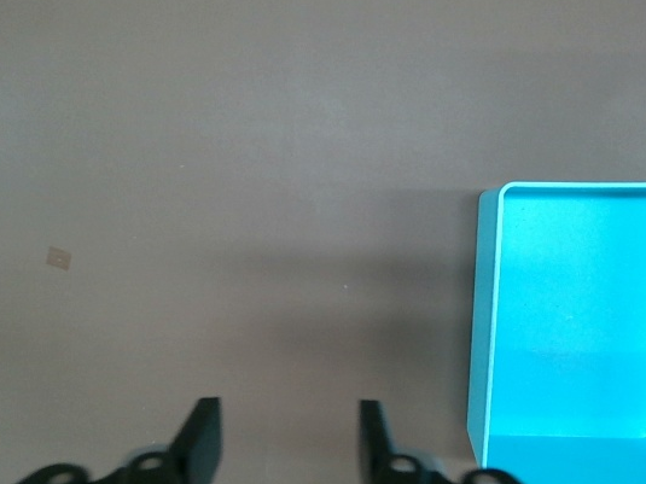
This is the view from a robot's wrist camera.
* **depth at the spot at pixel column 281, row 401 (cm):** 57.9
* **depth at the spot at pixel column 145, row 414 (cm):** 59.2
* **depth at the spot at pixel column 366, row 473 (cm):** 12.7
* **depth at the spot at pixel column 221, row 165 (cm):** 54.7
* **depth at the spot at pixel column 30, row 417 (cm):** 60.0
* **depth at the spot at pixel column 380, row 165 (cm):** 53.7
